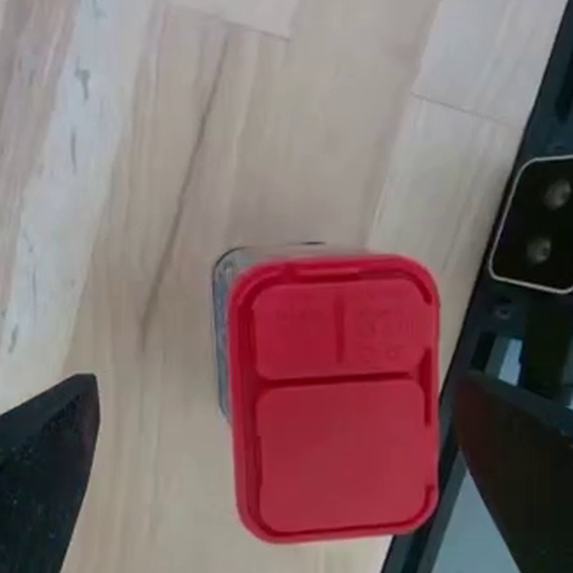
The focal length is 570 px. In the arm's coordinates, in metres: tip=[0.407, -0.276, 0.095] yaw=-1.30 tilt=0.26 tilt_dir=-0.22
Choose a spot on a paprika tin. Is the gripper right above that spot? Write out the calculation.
Paprika tin: pixel (331, 392)
Where the gripper would land: (258, 371)
Offset right in the picture: about 0.016 m
Offset up in the picture: about -0.006 m
Picture right, in the arm's axes = (cos(yaw), sin(yaw)) = (cos(-1.30), sin(-1.30)) = (0.267, -0.964)
Picture up, in the arm's axes = (-sin(yaw), cos(yaw)) = (0.964, 0.267)
Move = offset right * picture right + offset up * picture up = 0.016 * (0.267, -0.964) + (-0.006) * (0.964, 0.267) = (-0.002, -0.017) m
Goal = tip + move = (0.407, -0.276) + (-0.002, -0.017) = (0.405, -0.293) m
Distance to move = sqrt((-0.002)^2 + (-0.017)^2) = 0.017 m
Lined up (within 0.02 m)? 0.017 < 0.02, so yes
